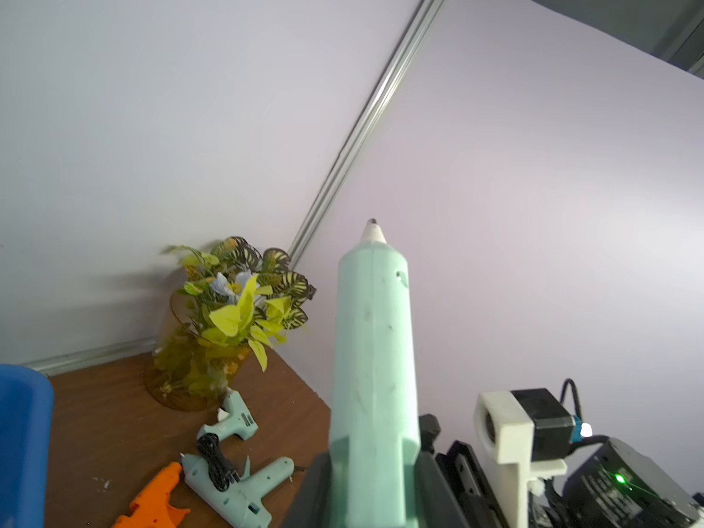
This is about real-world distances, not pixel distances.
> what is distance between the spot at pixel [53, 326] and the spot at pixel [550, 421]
The distance is about 63 cm.
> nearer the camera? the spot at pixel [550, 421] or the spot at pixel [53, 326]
Going with the spot at pixel [550, 421].
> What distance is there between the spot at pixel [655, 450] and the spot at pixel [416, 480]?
Straight line: 76 cm.
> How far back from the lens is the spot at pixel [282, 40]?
That's 48 cm.
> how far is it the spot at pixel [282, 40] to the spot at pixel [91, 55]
About 24 cm, straight-line.
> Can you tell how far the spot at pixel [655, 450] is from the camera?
Around 51 cm.
